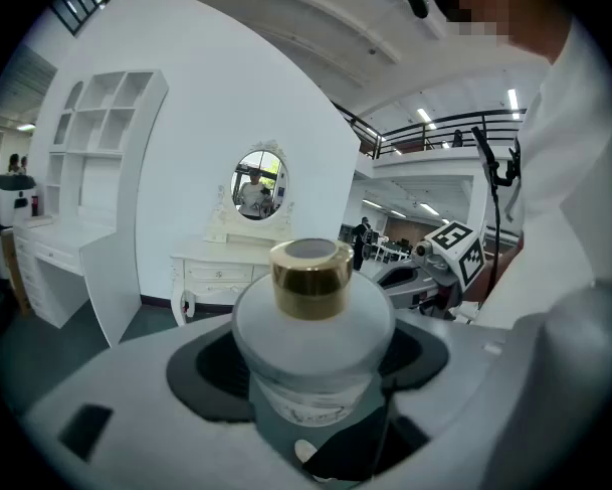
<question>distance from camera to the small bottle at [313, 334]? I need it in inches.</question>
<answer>about 3.0 inches</answer>
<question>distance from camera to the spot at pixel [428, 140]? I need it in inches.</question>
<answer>about 94.1 inches</answer>
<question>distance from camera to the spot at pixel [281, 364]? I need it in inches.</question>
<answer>about 2.6 inches</answer>
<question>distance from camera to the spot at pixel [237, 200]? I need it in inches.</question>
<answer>about 45.5 inches</answer>
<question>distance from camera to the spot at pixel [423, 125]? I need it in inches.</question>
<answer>about 89.0 inches</answer>
